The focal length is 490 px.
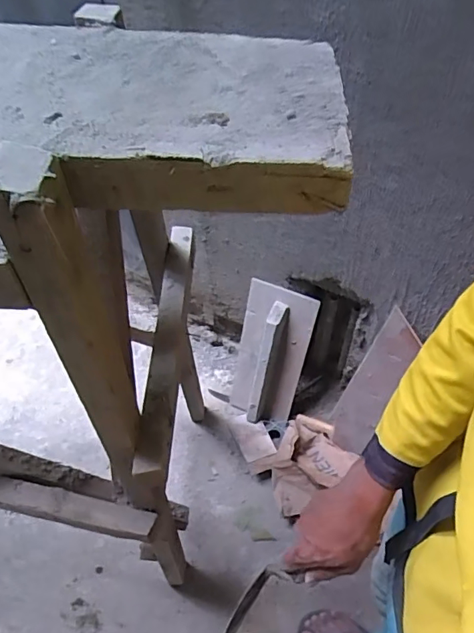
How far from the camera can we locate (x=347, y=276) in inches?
41.79

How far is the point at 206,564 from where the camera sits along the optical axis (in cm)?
116.9

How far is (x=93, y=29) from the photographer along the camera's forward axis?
0.498m

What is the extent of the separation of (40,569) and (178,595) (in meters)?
0.334

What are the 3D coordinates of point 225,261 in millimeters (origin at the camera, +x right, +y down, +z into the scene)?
(-24, -133, 1246)

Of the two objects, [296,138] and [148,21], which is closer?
[296,138]

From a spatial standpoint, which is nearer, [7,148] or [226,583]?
[7,148]

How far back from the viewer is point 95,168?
385 mm

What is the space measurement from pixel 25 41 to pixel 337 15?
45.5 cm

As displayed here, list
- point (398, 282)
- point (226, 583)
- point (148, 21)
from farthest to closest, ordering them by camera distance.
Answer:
point (226, 583), point (398, 282), point (148, 21)

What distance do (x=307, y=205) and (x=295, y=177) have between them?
0.027 metres

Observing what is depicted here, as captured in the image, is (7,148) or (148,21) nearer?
(7,148)

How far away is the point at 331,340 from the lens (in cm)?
137.1

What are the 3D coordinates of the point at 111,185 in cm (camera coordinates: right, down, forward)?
(-9.6, -10.0, 39.5)

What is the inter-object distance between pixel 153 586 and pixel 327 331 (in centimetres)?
76.3

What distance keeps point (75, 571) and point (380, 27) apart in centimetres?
124.8

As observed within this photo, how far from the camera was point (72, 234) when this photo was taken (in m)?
0.392

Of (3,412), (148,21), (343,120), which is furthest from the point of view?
(3,412)

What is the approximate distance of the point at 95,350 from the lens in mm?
481

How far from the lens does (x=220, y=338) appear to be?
4.944 feet

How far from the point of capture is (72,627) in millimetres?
1079

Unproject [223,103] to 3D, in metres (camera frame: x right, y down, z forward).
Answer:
(-0.010, -0.178, 0.428)

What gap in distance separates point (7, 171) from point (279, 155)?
0.193 meters
